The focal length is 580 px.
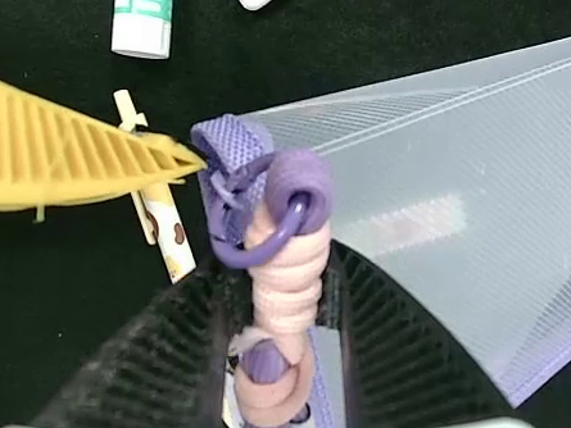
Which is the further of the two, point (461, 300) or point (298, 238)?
point (461, 300)

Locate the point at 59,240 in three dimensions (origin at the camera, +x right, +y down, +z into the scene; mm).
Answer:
(-88, 10, 234)

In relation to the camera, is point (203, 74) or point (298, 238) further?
point (203, 74)

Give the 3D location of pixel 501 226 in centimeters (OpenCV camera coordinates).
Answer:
(9.2, 0.5, 24.6)

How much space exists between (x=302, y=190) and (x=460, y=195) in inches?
6.02

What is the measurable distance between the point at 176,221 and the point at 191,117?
4.2cm

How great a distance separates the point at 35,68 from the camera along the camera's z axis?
0.222m

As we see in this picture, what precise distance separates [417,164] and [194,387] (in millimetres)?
165

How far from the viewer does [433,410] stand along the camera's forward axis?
0.087m

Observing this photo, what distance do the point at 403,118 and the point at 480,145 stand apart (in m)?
0.035

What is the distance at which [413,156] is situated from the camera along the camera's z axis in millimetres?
235

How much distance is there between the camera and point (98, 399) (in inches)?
3.44

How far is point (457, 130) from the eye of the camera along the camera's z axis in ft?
0.775

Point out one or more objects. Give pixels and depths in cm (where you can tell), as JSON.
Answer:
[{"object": "pouch", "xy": [519, 218], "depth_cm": 24.6}, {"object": "pink curly cord", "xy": [281, 295]}, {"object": "purple ring", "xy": [266, 254]}]

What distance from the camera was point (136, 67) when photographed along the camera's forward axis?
0.227 meters

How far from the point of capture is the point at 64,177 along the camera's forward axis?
111 mm

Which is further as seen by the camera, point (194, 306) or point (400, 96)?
point (400, 96)

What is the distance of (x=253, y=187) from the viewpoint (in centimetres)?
11.6
